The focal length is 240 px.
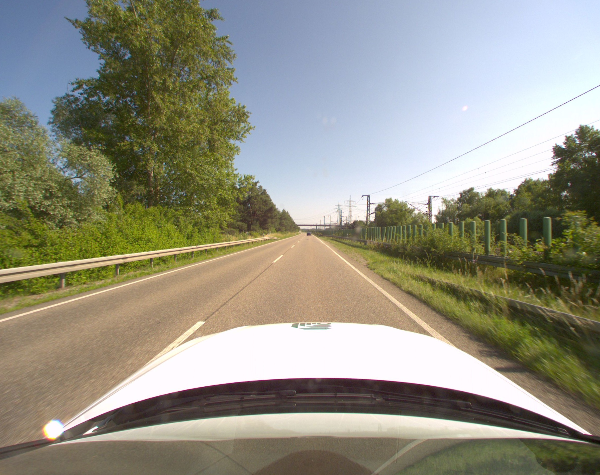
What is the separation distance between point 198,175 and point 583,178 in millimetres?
54895

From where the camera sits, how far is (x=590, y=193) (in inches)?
1432

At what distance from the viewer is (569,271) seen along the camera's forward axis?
569 centimetres

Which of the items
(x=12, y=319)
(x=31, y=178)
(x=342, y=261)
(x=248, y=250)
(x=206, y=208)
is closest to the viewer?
(x=12, y=319)

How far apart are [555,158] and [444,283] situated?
56541mm

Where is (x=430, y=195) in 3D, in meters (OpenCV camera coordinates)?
(27.58, -8.68, 50.24)

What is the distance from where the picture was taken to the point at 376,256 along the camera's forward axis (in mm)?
13565

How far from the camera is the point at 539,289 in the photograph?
6.09 meters

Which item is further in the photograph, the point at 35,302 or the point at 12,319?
the point at 35,302

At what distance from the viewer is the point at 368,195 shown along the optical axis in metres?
50.6

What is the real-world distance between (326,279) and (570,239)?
20.0ft

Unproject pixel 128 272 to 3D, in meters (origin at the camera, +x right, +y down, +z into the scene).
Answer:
(-6.99, 1.38, 10.21)

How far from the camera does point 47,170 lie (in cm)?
1308

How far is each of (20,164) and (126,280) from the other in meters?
10.7

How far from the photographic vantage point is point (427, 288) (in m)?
5.66

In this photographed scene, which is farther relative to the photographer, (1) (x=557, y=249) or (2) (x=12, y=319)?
(1) (x=557, y=249)

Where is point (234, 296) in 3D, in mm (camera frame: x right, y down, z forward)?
(-1523, 1363, 5818)

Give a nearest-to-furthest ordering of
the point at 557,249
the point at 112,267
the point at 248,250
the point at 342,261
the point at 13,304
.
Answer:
the point at 13,304 → the point at 557,249 → the point at 112,267 → the point at 342,261 → the point at 248,250

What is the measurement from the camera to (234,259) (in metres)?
14.2

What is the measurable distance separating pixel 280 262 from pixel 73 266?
753cm

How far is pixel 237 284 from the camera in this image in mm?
7365

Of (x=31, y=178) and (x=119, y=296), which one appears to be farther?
(x=31, y=178)

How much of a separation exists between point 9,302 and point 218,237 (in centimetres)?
1776
